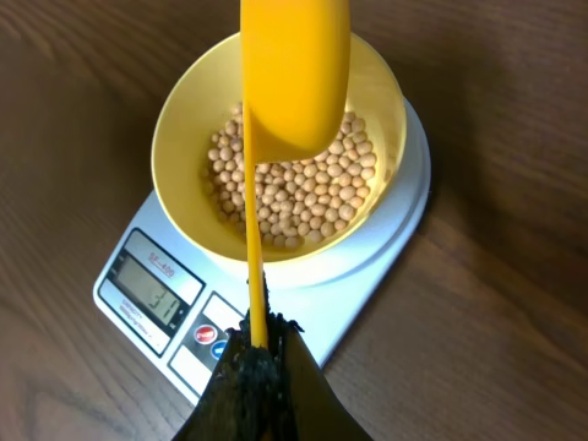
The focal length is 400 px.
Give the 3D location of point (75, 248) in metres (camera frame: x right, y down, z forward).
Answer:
(-0.168, 0.021, 0.290)

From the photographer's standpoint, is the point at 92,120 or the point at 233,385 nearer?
the point at 233,385

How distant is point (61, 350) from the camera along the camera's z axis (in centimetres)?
27.1

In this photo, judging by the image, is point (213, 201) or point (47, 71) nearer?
point (213, 201)

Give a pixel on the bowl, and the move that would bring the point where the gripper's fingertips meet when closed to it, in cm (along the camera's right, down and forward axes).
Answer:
(185, 147), offset (-4.8, -7.3, 11.3)

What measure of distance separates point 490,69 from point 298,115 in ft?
0.598

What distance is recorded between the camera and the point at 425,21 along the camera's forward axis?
26.7 cm

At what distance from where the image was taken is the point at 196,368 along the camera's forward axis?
0.228 meters

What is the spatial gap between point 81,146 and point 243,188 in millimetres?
186

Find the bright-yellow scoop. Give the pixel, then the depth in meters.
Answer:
(293,74), 0.114 meters

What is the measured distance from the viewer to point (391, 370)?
8.67 inches

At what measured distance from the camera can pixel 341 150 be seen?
20.9cm

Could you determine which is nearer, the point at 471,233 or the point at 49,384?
the point at 471,233

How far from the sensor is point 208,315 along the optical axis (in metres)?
0.230

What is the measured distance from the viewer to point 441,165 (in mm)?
241

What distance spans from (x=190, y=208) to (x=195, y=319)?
0.075 meters

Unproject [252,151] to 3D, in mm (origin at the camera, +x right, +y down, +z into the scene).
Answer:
(-13, -21, 122)

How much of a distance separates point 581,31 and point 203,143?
0.736 ft

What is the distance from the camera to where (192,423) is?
6.0cm
